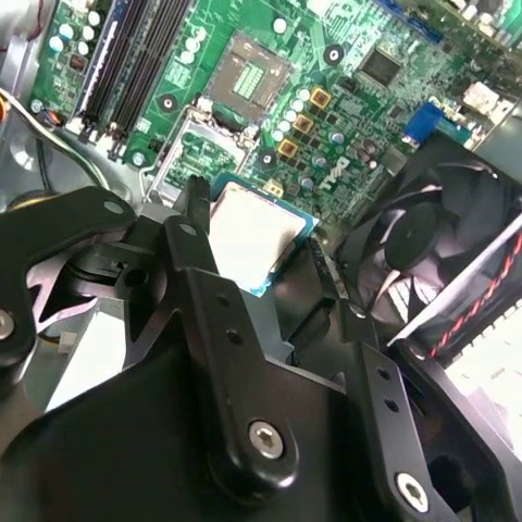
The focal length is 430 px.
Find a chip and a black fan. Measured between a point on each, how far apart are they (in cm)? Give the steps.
Chip: pixel (381, 67), depth ≈ 26.1 cm
Black fan: pixel (436, 223), depth ≈ 20.1 cm
Difference across the image ≈ 10.0 cm
Depth difference = 26.1 − 20.1 = 6.0 cm
Distance = √(difference across the image² + depth difference²) = √(10.0² + 6.0²) = 11.7 cm
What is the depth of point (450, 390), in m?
0.10
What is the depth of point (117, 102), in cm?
27.1
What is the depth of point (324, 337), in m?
0.12
